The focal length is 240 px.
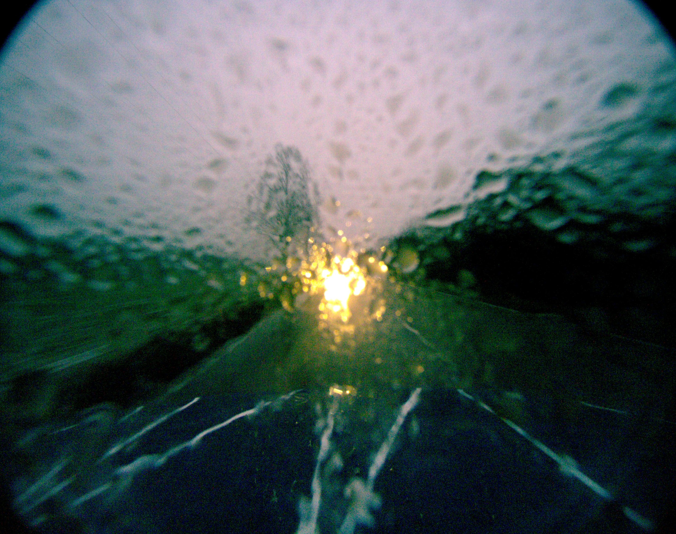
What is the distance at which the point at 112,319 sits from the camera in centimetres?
1492

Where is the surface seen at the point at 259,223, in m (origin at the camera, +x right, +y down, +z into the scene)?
(-6.89, -3.98, 20.48)

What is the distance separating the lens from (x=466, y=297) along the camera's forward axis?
1131cm

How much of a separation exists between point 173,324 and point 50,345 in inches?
170

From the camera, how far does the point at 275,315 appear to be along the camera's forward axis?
873 centimetres

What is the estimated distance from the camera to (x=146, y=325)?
490 inches

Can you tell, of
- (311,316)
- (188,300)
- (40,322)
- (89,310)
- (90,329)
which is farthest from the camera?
(188,300)

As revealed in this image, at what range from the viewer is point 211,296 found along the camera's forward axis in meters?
26.5

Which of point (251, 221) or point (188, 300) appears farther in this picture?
point (188, 300)

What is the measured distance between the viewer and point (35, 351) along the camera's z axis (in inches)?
369

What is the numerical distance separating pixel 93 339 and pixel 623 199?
2340 centimetres

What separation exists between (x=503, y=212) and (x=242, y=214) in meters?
22.1

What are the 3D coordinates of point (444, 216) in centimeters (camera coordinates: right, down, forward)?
(1320, -663, 2984)

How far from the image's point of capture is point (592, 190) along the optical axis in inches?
469

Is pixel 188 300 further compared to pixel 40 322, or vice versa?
pixel 188 300

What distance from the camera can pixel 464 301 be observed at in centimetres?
1050

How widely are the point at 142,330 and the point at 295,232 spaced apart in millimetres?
14690

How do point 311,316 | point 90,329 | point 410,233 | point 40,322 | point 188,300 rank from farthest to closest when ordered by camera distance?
point 410,233, point 188,300, point 40,322, point 90,329, point 311,316

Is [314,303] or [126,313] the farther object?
[126,313]

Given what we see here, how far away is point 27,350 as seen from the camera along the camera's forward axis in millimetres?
9477

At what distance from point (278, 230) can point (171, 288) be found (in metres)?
26.8

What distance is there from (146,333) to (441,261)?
2387cm

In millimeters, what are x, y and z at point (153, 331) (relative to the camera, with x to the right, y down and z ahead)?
(-8369, 2799, 10703)
